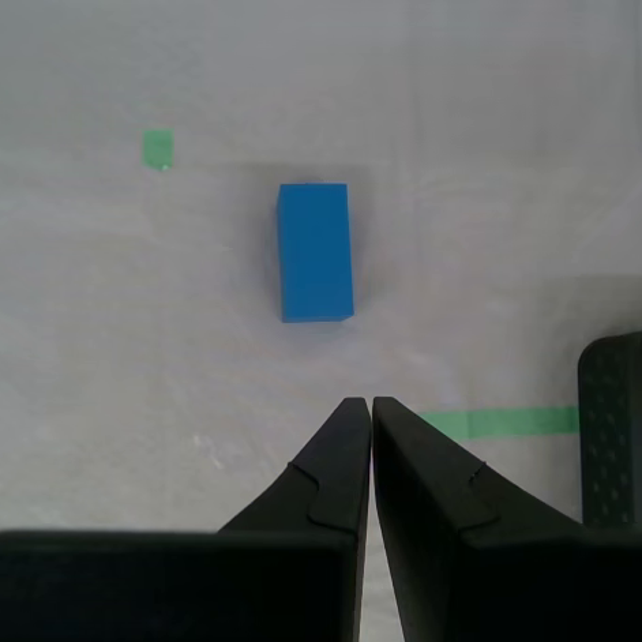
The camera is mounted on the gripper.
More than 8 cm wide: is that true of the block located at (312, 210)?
no
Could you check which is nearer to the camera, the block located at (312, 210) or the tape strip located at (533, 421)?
the block
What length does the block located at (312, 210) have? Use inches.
approximately 3.1 in
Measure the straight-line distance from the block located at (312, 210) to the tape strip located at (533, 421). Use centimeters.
approximately 20.6 cm
